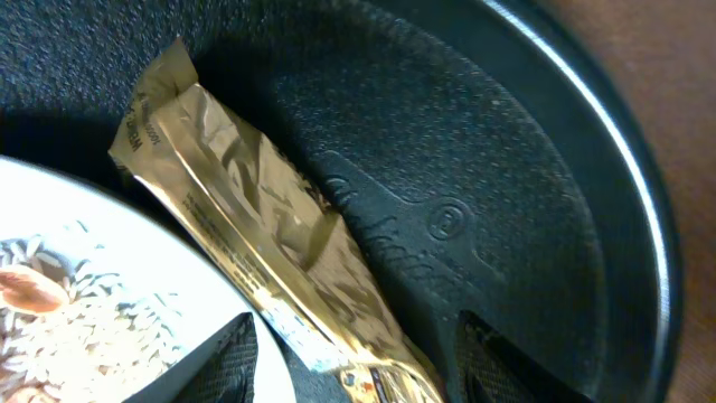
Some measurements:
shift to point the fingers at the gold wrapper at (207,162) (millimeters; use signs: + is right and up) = (-39, +39)
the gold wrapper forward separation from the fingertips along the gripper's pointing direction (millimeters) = 21
